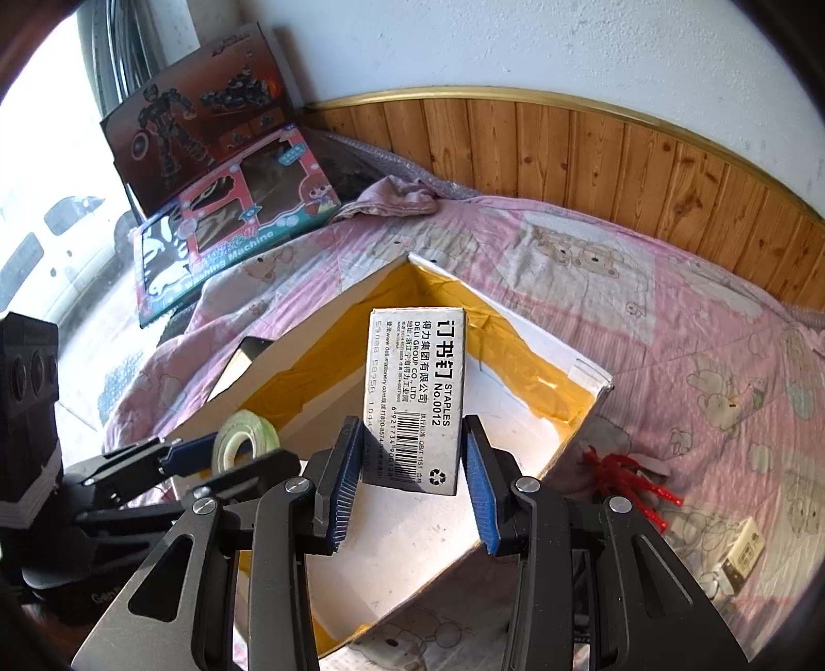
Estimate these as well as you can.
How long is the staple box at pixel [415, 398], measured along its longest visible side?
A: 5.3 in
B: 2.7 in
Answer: B
